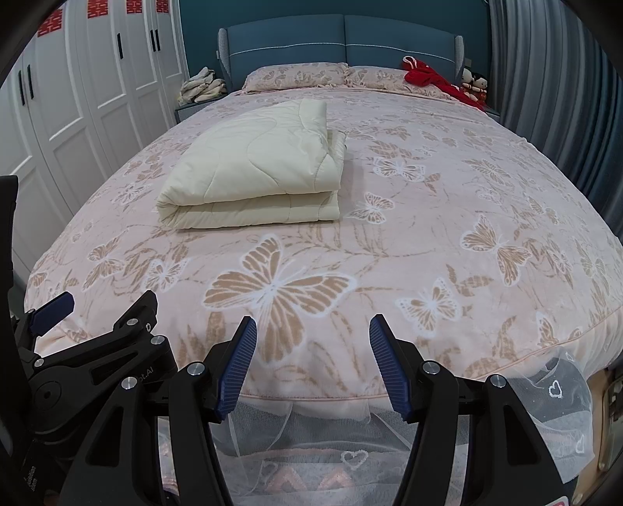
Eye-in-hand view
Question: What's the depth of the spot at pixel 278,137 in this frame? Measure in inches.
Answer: Somewhere near 10.8 in.

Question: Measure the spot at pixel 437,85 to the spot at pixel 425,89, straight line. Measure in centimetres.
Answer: About 12.9 cm, straight-line.

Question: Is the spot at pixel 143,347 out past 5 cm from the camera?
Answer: Yep

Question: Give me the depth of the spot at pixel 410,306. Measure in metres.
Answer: The spot at pixel 410,306 sits about 0.224 m away.

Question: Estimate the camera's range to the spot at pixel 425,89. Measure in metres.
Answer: Around 1.111 m.

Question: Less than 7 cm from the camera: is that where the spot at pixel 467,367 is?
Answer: Nope

